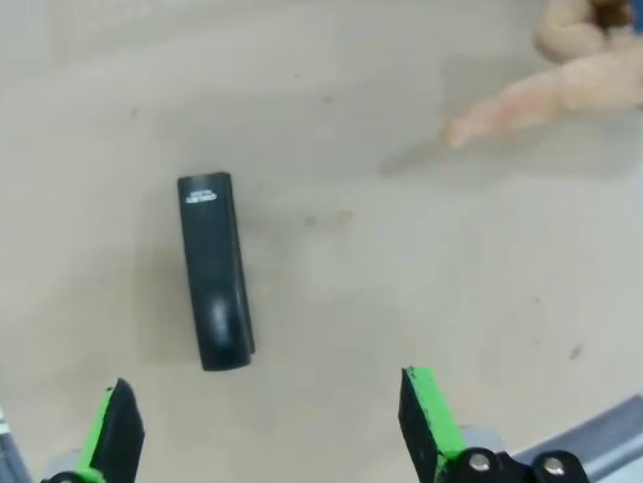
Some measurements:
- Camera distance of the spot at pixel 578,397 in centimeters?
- Approx. 34.4 cm
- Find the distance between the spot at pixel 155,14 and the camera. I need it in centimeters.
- Approx. 27.4 cm
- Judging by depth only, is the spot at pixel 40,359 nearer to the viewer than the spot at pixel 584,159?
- Yep
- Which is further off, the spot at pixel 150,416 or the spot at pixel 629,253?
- The spot at pixel 629,253
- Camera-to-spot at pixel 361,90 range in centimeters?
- Approx. 29.9 cm
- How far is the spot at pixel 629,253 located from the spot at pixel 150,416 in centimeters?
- Approx. 40.5 cm
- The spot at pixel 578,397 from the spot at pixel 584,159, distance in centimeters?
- Approx. 20.0 cm
